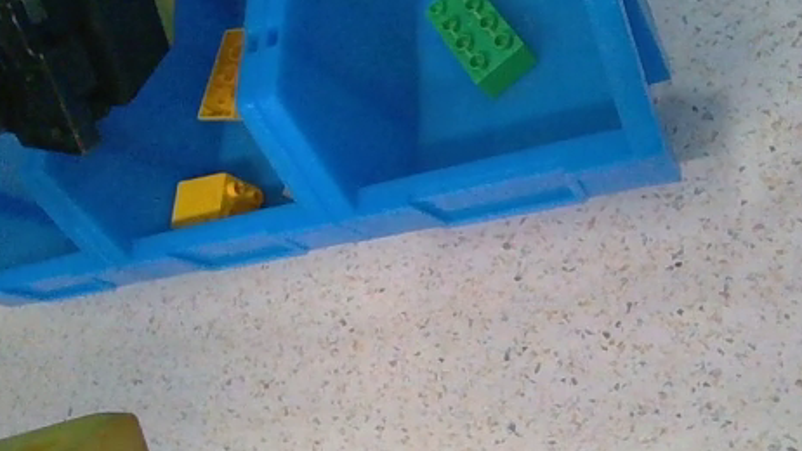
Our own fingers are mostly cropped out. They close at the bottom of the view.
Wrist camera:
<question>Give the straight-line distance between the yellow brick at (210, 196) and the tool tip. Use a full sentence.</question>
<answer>The distance separating the yellow brick at (210, 196) from the fingertips is 33.4 centimetres.</answer>
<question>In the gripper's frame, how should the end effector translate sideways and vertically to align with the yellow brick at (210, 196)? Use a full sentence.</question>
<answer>Aligning the claw with the yellow brick at (210, 196) in the end effector's frame takes 15.3 centimetres to the left and 10.1 centimetres down.</answer>
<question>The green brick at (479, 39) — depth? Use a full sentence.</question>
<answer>The range from the camera to the green brick at (479, 39) is 35.1 centimetres.</answer>
